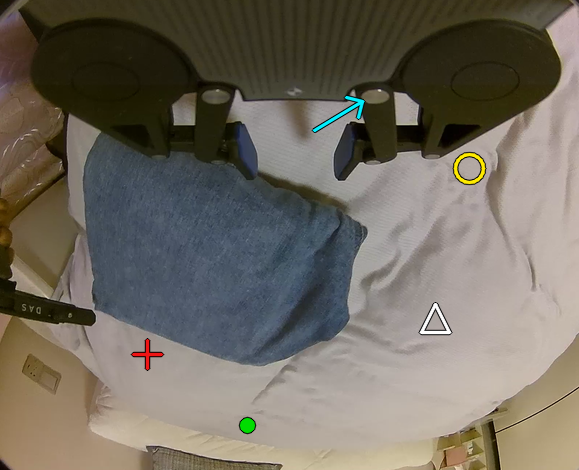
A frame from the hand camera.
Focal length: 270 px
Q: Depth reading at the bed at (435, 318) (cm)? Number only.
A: 31.9
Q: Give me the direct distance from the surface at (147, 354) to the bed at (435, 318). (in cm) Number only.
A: 44.8
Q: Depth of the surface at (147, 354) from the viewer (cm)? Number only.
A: 38.1
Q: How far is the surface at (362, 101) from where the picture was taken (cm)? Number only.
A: 6.5
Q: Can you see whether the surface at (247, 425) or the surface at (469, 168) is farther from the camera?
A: surface at (247, 425)
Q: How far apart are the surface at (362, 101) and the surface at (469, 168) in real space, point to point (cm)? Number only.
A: 23.3
